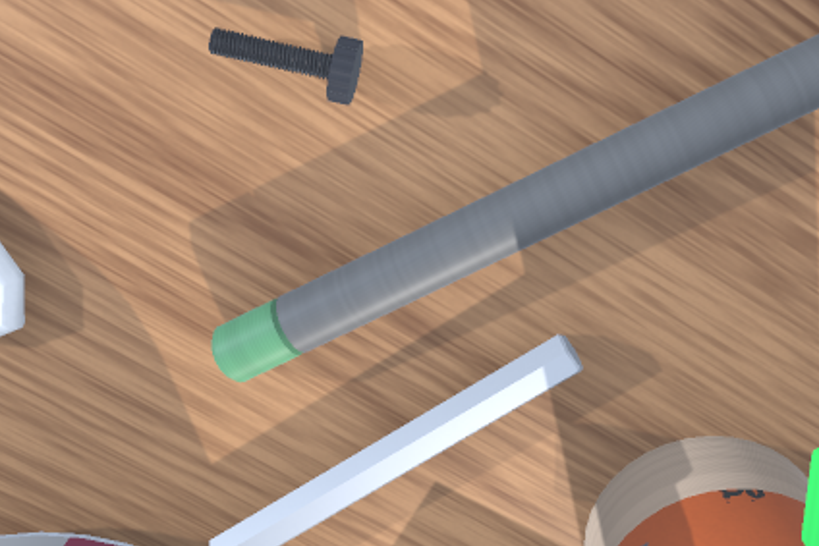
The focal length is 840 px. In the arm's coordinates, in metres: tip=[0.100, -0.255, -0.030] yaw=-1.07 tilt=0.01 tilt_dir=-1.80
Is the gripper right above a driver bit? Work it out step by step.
Driver bit: pixel (396, 454)
Spot straight below the gripper: (409, 354)
Gap right in the picture ≈ -0.002 m
Gap up in the picture ≈ -0.015 m
Picture right, in the arm's axes = (cos(yaw), sin(yaw)) = (cos(-1.07), sin(-1.07)) = (0.480, -0.877)
Picture up, in the arm's axes = (-sin(yaw), cos(yaw)) = (0.877, 0.480)
Move = gap right × picture right + gap up × picture up = -0.002 × (0.480, -0.877) + (-0.015) × (0.877, 0.480) = (-0.014, -0.005) m
Goal = tip + move = (0.100, -0.255) + (-0.014, -0.005) = (0.086, -0.260) m
Distance to move = √((-0.014)² + (-0.005)²) = 0.015 m
Lined up (within 0.02 m)? 0.015 < 0.02, so yes
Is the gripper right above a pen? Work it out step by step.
Pen: pixel (578, 186)
Spot straight below the gripper: (409, 354)
Gap right in the picture ≈ 0.025 m
Gap up in the picture ≈ 0.032 m
Picture right, in the arm's axes = (cos(yaw), sin(yaw)) = (cos(-1.07), sin(-1.07)) = (0.480, -0.877)
Picture up, in the arm's axes = (-sin(yaw), cos(yaw)) = (0.877, 0.480)
Move = gap right × picture right + gap up × picture up = 0.025 × (0.480, -0.877) + 0.032 × (0.877, 0.480) = (0.040, -0.007) m
Goal = tip + move = (0.100, -0.255) + (0.040, -0.007) = (0.140, -0.262) m
Distance to move = √(0.040² + (-0.007)²) = 0.041 m
Lined up (within 0.02 m)? 0.041 ≥ 0.02, so no
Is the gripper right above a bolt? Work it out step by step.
Bolt: pixel (298, 60)
Spot straight below the gripper: (409, 354)
Gap right in the picture ≈ -0.014 m
Gap up in the picture ≈ 0.049 m
Picture right, in the arm's axes = (cos(yaw), sin(yaw)) = (cos(-1.07), sin(-1.07)) = (0.480, -0.877)
Picture up, in the arm's axes = (-sin(yaw), cos(yaw)) = (0.877, 0.480)
Move = gap right × picture right + gap up × picture up = -0.014 × (0.480, -0.877) + 0.049 × (0.877, 0.480) = (0.036, 0.036) m
Goal = tip + move = (0.100, -0.255) + (0.036, 0.036) = (0.136, -0.219) m
Distance to move = √(0.036² + 0.036²) = 0.051 m
Lined up (within 0.02 m)? 0.051 ≥ 0.02, so no
